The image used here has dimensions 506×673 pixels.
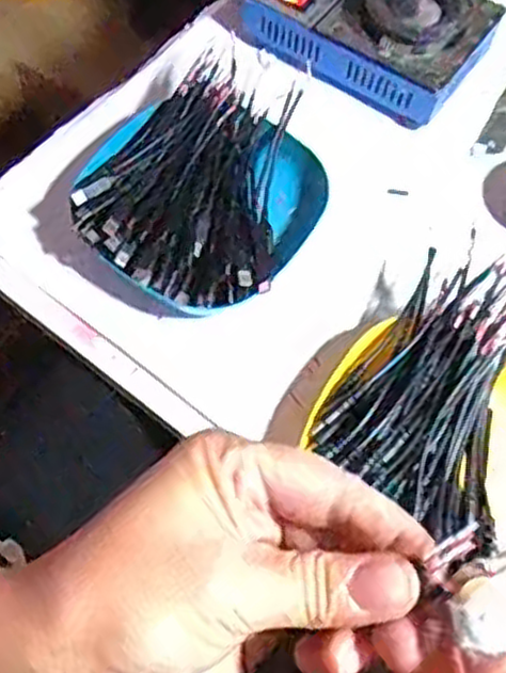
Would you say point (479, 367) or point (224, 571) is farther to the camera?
point (479, 367)

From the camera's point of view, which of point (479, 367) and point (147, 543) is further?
point (479, 367)

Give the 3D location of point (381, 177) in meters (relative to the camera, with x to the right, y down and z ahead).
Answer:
(0.083, -0.103, 0.522)

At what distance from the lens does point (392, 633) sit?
0.238m

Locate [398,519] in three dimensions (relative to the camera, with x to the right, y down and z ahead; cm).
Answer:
(4.2, 5.3, 24.7)

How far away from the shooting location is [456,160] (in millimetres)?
536

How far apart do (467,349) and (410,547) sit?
204 mm

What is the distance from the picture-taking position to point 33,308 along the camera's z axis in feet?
1.537

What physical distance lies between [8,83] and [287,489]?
0.865 meters

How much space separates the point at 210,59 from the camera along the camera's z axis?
504mm

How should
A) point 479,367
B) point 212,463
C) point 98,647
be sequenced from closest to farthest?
point 98,647 → point 212,463 → point 479,367

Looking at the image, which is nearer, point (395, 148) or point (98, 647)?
point (98, 647)

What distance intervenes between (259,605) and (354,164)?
34.3 centimetres

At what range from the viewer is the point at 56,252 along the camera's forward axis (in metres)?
0.487

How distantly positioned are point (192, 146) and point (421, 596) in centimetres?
32.4

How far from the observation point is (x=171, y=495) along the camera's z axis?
0.813 feet

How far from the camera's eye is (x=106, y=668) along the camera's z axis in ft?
0.758

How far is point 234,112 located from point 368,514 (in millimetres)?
320

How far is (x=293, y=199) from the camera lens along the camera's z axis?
504 millimetres

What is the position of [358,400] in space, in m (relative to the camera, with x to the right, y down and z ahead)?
(0.053, 0.032, 0.420)

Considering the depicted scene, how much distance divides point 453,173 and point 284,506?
0.344m

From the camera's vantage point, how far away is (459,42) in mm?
518

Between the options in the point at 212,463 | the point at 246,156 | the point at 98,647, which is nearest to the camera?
the point at 98,647
